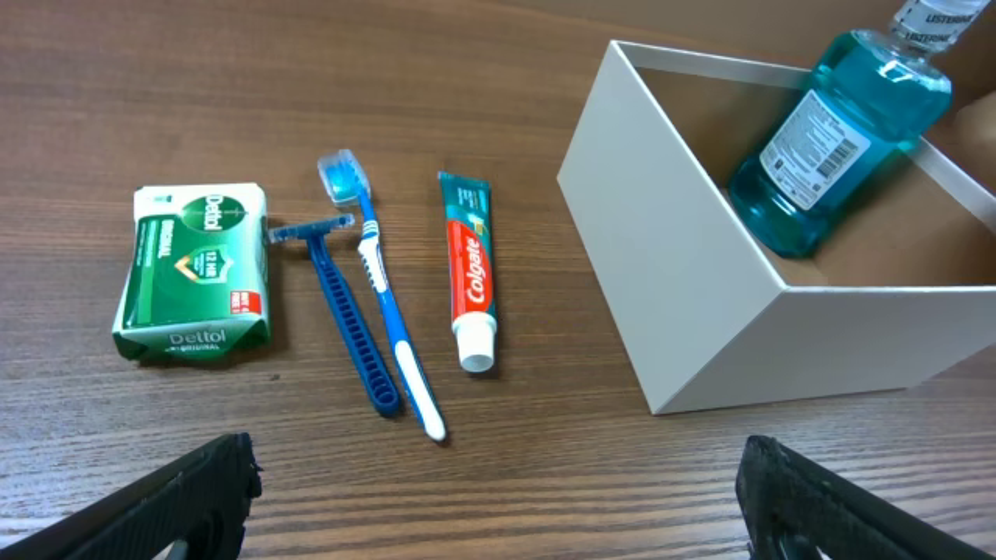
the blue-and-white toothbrush @ x=340, y=171 lateral offset from jaws:
96 mm to the left
the blue-and-white toothbrush @ x=340, y=171 ahead of fingertips along the tool axis:
231 mm
the blue razor @ x=382, y=391 distance from fingertips:
139 mm
